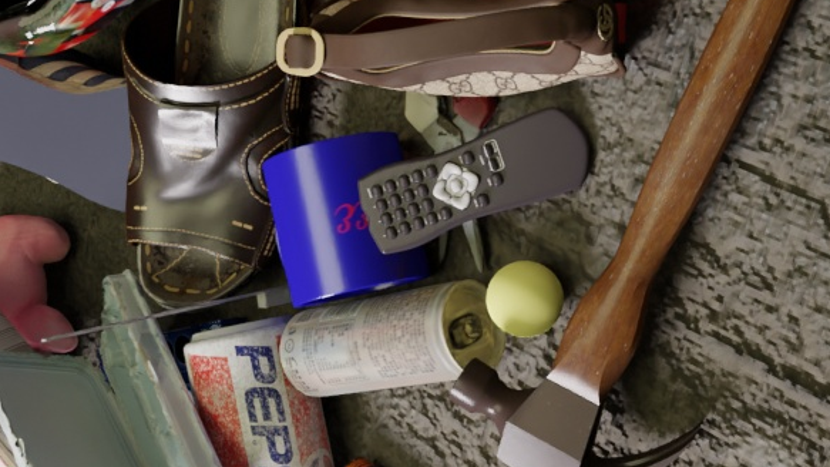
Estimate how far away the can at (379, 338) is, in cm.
74.8
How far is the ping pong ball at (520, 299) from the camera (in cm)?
68.3
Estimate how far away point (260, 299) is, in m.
0.773
